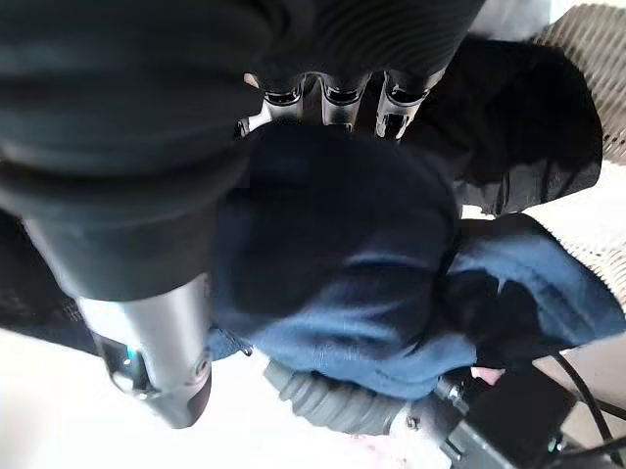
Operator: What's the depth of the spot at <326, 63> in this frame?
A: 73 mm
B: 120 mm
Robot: A
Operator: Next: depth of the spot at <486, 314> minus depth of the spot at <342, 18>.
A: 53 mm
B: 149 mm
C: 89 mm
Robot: A
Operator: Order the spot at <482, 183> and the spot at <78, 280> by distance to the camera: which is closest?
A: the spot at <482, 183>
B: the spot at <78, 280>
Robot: B
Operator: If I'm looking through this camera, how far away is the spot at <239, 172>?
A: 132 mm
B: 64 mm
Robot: B
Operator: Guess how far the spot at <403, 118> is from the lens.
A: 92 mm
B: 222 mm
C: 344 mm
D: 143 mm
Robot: D
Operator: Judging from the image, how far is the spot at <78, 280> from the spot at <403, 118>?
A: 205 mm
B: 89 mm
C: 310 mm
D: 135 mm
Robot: D
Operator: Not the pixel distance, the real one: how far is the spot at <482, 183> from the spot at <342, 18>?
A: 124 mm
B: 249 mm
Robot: B
